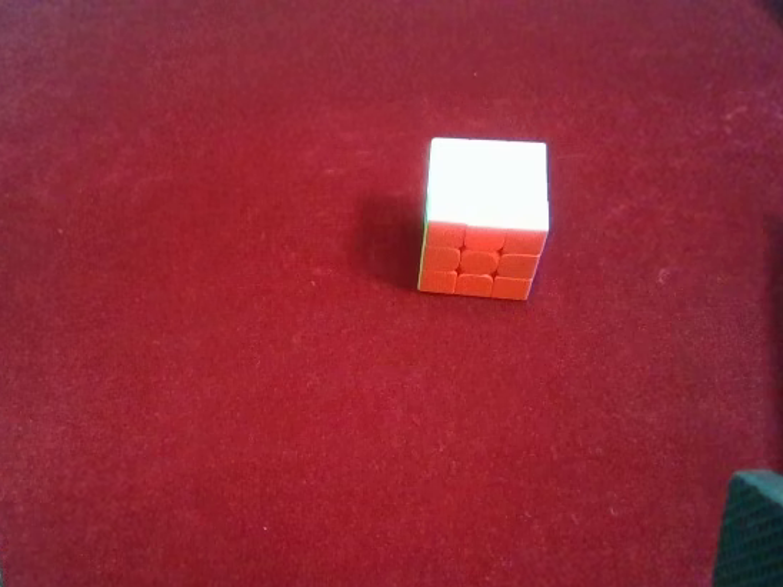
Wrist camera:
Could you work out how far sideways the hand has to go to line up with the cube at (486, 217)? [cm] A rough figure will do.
Roughly 7 cm right for the cube at (486, 217).

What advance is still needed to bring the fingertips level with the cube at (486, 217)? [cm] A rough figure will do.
Estimated 29 cm.

